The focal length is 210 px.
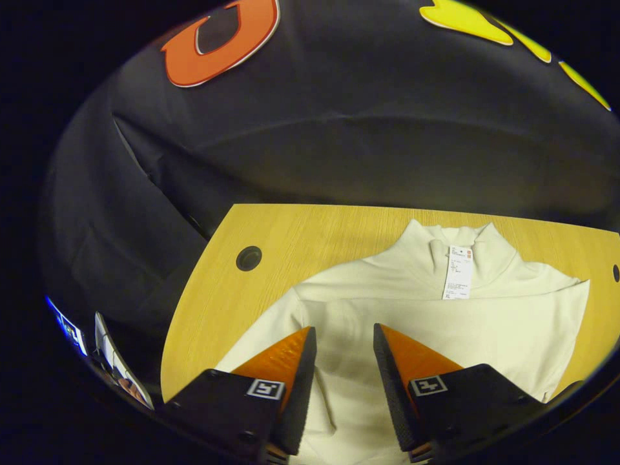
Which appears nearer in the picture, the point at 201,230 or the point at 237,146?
the point at 237,146

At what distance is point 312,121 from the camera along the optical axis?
26.3 cm

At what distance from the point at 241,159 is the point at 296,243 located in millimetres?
222

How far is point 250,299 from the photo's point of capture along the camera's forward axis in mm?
324

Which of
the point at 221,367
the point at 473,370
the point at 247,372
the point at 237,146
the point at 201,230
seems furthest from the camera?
the point at 201,230

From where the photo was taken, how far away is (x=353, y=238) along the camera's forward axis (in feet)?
1.121

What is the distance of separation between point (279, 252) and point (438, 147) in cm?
32.9

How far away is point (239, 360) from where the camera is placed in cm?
24.7

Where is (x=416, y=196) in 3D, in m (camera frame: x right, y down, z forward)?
(0.188, -0.075, 0.325)

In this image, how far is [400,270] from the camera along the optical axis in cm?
26.6

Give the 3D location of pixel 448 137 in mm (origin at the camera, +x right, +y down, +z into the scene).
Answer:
(182, -154, 206)

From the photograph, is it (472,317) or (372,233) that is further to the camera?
(372,233)

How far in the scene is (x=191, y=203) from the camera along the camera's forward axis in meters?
0.602

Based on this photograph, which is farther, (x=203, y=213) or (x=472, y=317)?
(x=203, y=213)

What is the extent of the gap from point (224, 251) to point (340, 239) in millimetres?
253

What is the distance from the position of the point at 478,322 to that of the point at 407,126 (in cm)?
31.5

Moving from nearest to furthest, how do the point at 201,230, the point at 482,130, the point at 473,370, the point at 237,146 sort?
the point at 473,370, the point at 482,130, the point at 237,146, the point at 201,230

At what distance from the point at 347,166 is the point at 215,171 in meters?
0.311

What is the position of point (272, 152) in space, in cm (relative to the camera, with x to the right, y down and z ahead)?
(-7.2, -16.2, 34.0)

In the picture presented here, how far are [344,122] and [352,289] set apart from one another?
10.53 inches

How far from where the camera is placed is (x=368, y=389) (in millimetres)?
170

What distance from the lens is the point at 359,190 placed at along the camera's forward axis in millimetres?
359

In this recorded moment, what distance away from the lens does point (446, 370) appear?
0.205ft
